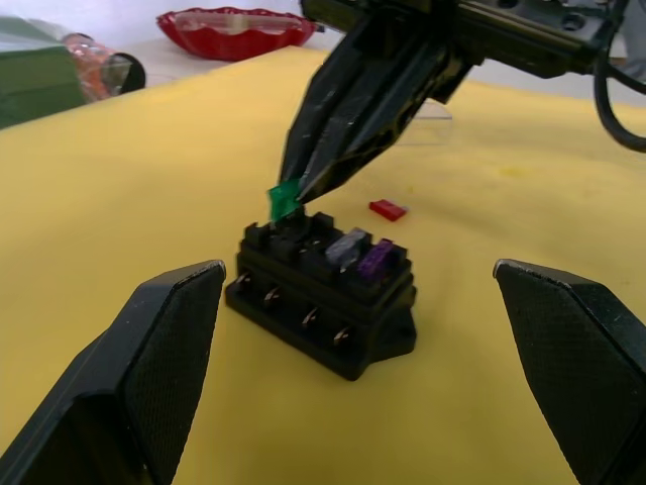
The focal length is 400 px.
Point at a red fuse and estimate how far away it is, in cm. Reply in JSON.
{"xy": [385, 207], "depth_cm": 22.8}
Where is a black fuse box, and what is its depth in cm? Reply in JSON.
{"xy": [350, 322], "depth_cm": 14.1}
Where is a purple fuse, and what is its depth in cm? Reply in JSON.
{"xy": [370, 268], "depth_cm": 14.0}
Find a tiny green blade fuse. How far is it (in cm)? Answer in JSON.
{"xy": [284, 194], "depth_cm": 14.1}
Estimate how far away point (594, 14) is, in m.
0.122
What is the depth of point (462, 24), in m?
0.128
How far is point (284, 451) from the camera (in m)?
0.115
